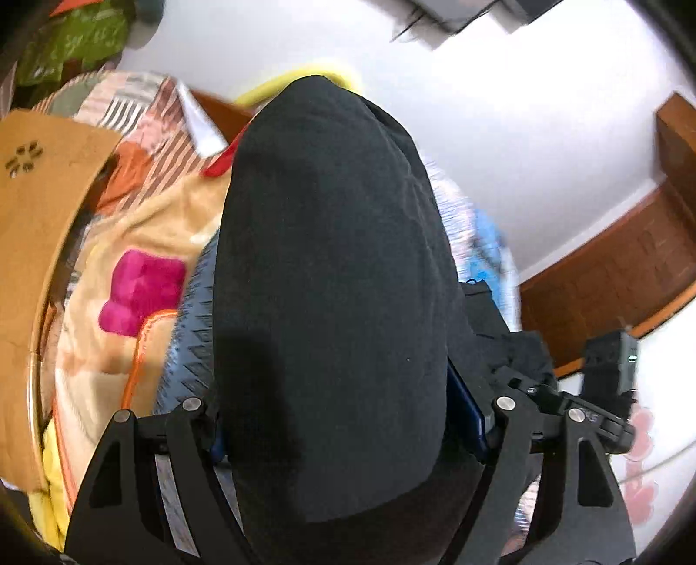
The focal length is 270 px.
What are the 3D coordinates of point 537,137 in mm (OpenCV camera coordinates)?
(1000, -754, 999)

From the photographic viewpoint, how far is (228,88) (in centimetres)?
84.1

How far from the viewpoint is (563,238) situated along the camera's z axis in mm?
1645

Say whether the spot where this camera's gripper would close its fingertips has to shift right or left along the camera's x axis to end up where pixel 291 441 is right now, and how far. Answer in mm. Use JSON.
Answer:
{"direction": "left", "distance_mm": 18}

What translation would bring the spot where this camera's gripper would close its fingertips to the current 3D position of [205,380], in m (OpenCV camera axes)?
(-0.108, 0.041, 0.042)

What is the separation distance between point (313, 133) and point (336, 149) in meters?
0.01

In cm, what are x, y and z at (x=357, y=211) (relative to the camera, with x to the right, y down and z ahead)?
(0.3, -2.7, 10.3)

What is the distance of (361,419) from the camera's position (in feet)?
0.26

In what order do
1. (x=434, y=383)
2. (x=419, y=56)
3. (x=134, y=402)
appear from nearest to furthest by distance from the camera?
(x=434, y=383) < (x=134, y=402) < (x=419, y=56)

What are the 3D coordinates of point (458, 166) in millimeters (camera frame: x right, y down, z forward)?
(578, -598, 1232)

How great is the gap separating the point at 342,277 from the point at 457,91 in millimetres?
1235

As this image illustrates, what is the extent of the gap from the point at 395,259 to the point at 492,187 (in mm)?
1562

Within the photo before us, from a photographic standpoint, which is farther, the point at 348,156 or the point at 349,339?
the point at 348,156

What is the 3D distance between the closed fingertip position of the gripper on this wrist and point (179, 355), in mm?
137

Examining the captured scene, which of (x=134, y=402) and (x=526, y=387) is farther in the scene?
(x=526, y=387)

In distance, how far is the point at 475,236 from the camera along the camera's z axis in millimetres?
512

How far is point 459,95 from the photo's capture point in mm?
897

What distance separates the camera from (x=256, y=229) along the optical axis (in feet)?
0.32

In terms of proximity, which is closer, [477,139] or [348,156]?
[348,156]

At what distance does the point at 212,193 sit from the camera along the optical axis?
273 millimetres

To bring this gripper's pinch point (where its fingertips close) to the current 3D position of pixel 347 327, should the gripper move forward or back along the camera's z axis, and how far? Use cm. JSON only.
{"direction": "back", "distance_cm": 4.1}

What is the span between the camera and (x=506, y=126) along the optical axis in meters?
0.99

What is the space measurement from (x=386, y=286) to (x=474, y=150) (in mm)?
1380

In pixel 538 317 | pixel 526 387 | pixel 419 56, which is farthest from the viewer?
pixel 538 317

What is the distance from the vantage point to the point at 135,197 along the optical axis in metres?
0.33

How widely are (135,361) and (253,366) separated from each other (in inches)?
6.22

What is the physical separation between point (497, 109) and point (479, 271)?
980 millimetres
